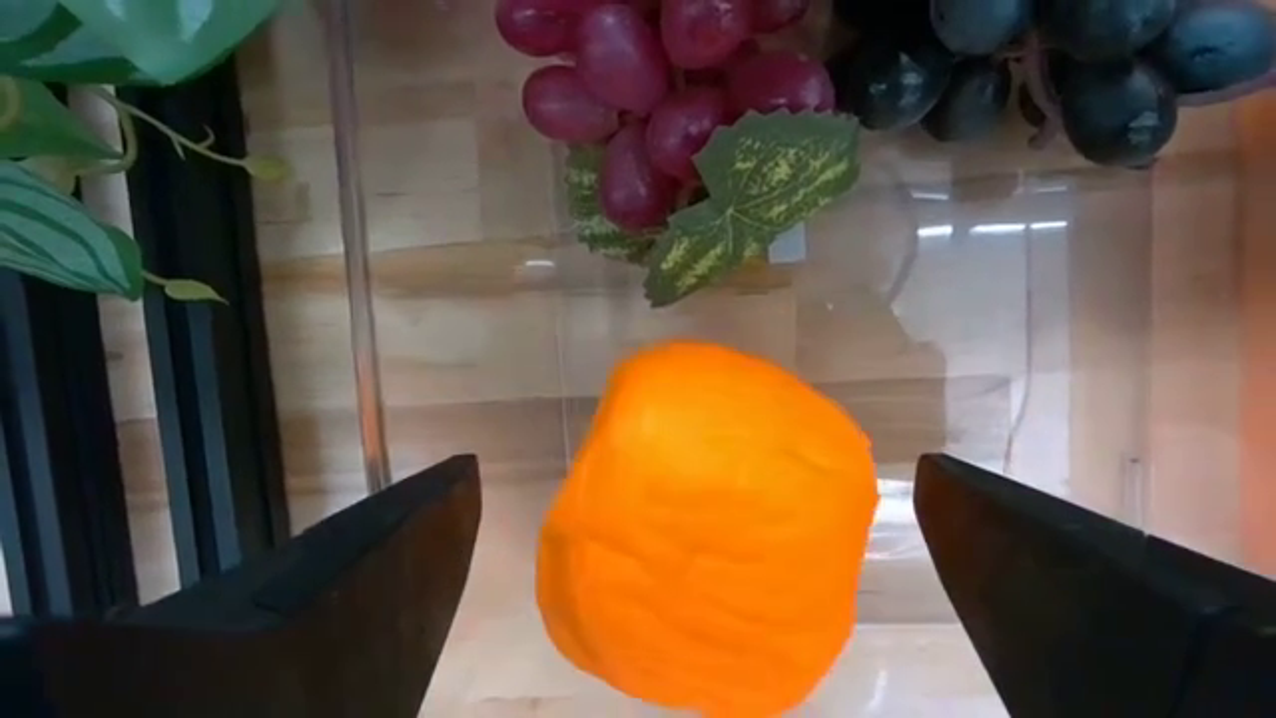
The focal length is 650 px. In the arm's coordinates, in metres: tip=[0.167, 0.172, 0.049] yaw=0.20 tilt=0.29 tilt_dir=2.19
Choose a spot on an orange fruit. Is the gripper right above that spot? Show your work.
Orange fruit: at (710, 529)
Where the gripper would land: (703, 477)
Offset right in the picture: about 0.002 m
Offset up in the picture: about -0.007 m
Picture right, in the arm's axes = (cos(yaw), sin(yaw)) = (cos(0.20), sin(0.20)) = (0.980, 0.199)
Picture up, in the arm's axes = (-sin(yaw), cos(yaw)) = (-0.199, 0.980)
Move = offset right * picture right + offset up * picture up = 0.002 * (0.980, 0.199) + (-0.007) * (-0.199, 0.980) = (0.003, -0.006) m
Goal = tip + move = (0.167, 0.172) + (0.003, -0.006) = (0.170, 0.166) m
Distance to move = sqrt(0.003^2 + (-0.006)^2) = 0.007 m
Lined up (within 0.02 m)? 0.007 < 0.02, so yes
